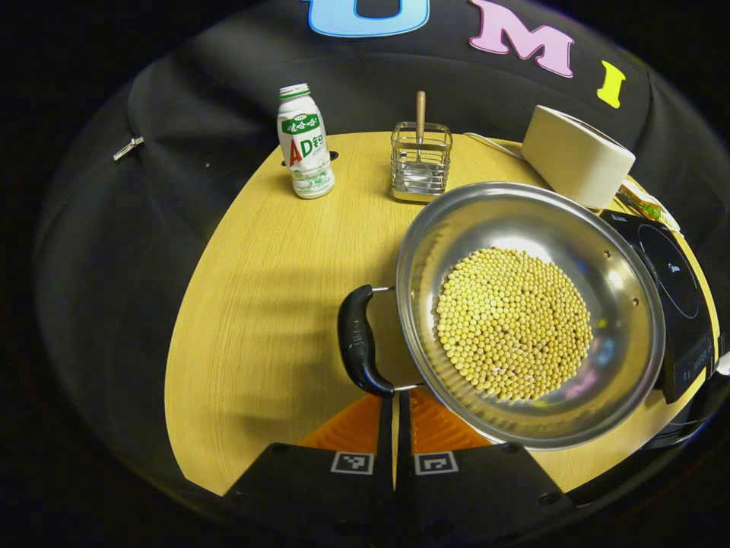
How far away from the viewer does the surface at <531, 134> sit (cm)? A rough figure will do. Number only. 35
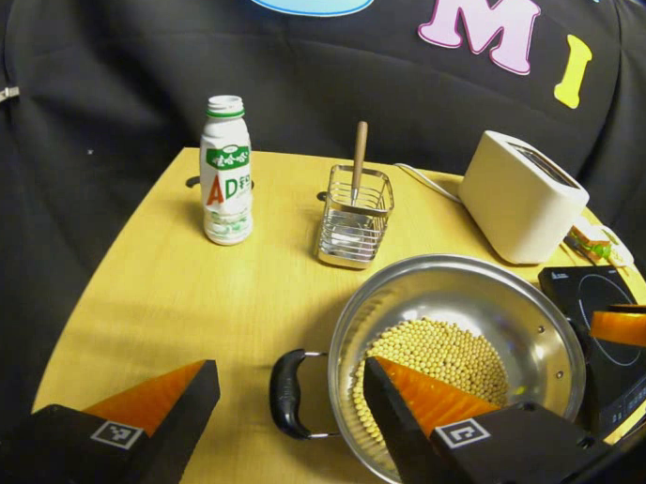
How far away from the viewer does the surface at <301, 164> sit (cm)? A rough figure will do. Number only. 58
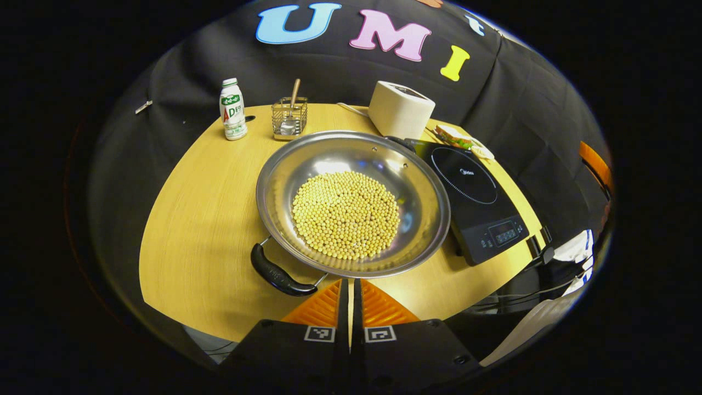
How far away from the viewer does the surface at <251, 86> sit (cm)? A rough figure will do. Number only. 48
